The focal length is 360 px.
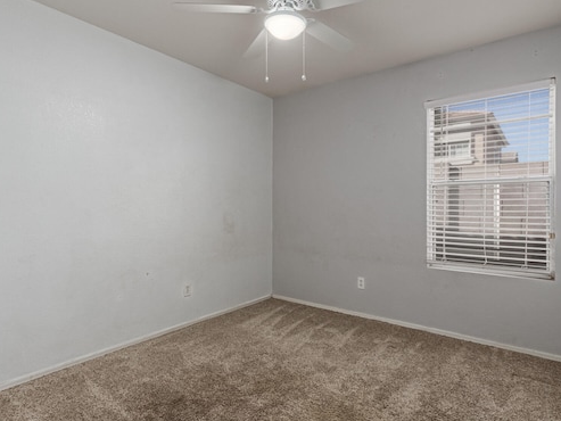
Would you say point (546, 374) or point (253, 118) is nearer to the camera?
point (546, 374)

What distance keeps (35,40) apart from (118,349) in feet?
7.71

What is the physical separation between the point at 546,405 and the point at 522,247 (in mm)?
1191

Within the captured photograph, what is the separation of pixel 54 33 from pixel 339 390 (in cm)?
308

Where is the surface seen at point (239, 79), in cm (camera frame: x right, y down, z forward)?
(-44, -141, 380)

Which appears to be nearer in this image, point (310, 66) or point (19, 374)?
point (19, 374)

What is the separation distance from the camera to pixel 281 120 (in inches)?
172

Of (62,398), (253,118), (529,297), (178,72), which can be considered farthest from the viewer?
(253,118)

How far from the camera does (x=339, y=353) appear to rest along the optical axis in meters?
2.85

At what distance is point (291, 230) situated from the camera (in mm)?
4312

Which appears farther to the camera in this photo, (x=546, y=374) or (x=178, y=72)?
(x=178, y=72)

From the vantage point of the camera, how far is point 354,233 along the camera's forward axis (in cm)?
381

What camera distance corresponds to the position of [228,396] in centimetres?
221

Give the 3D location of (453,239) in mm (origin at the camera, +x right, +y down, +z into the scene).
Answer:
(1546, 258, 3234)

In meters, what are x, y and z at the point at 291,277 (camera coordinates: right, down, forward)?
(0.13, 0.80, 4.32)

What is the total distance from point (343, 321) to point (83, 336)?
2297 millimetres

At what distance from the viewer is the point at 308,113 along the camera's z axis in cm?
413

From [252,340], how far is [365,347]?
0.95 meters

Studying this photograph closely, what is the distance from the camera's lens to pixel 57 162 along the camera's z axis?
2.51 metres

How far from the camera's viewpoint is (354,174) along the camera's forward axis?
3791 millimetres

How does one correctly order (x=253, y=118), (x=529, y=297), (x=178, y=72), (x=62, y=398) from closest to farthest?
(x=62, y=398)
(x=529, y=297)
(x=178, y=72)
(x=253, y=118)

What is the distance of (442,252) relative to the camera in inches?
130

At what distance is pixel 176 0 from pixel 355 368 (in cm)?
282
